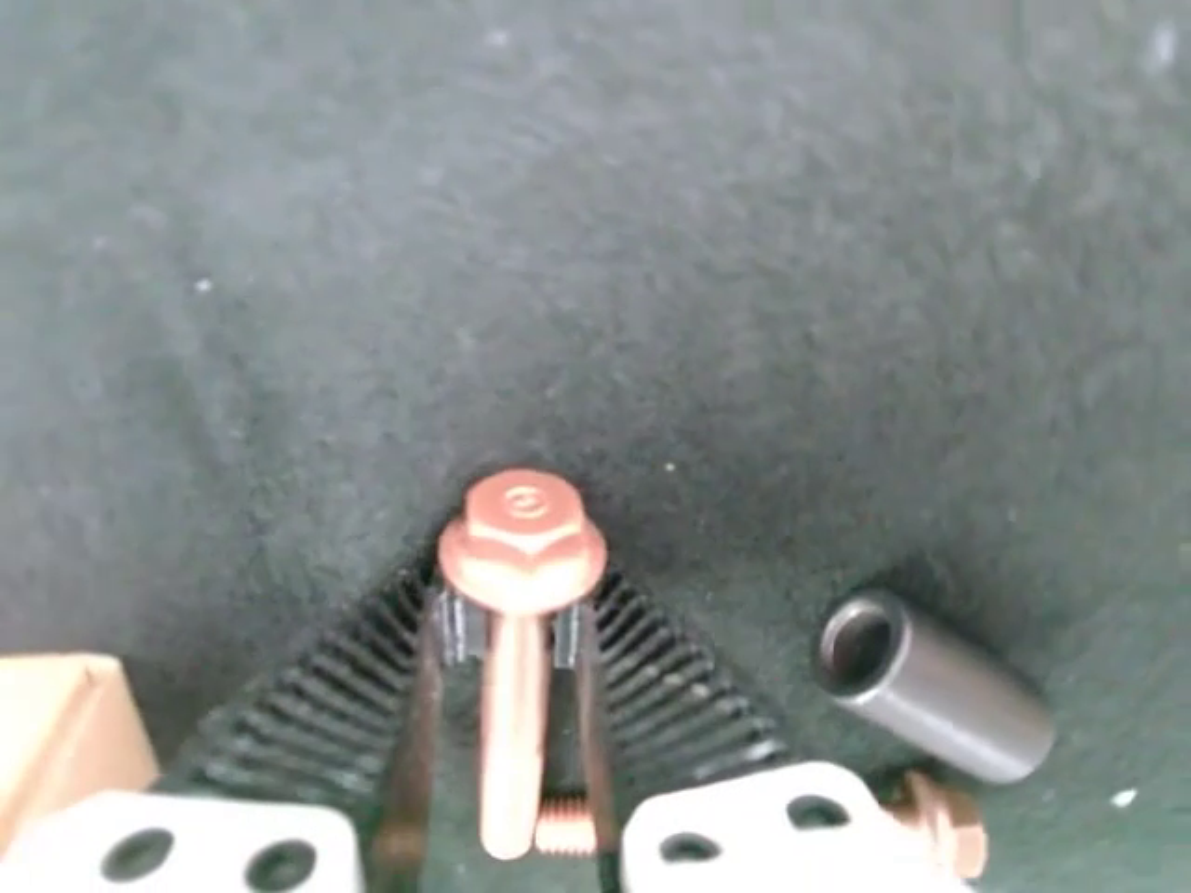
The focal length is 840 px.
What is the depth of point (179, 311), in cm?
12.6
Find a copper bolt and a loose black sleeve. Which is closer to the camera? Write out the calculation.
Copper bolt: at (518, 544), depth ≈ 11.4 cm
Loose black sleeve: at (929, 687), depth ≈ 13.8 cm
Depths: 11.4 < 13.8
Answer: copper bolt
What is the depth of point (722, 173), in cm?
11.7
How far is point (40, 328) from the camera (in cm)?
12.6
